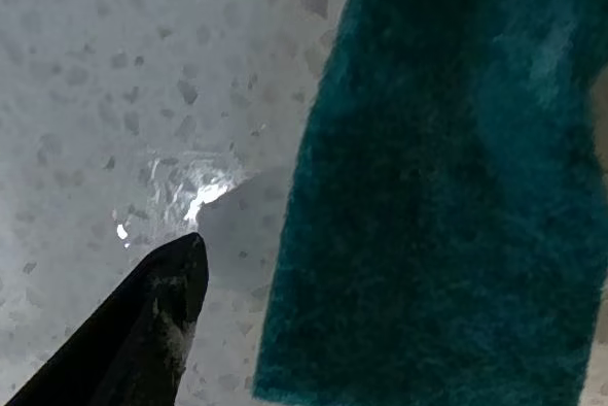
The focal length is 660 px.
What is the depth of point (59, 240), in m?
0.14
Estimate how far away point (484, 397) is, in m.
0.13
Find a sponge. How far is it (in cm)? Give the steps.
Position in the image: (446, 242)
Edge pixels: (308, 119), (605, 191)
Size in pixels = √((605 - 308)² + (191 - 119)²) = 306 px
Real size ≈ 5.3 cm
Distance from the camera = focal length × real size / size in pixels = 660 × 5.3 / 306 = 11.4 cm
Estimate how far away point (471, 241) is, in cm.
11.6
